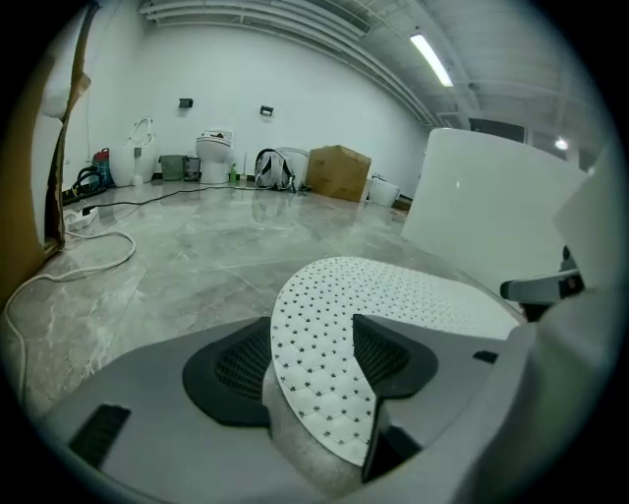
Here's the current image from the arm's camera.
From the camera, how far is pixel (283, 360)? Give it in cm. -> About 12.4 cm.
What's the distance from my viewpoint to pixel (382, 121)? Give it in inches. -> About 94.4 in.
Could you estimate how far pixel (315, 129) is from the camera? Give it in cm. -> About 202.7 cm.
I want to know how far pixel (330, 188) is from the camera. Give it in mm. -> About 1773 mm.
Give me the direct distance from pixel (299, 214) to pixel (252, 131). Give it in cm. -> About 195.2 cm.
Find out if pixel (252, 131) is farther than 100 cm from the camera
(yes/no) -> Yes.
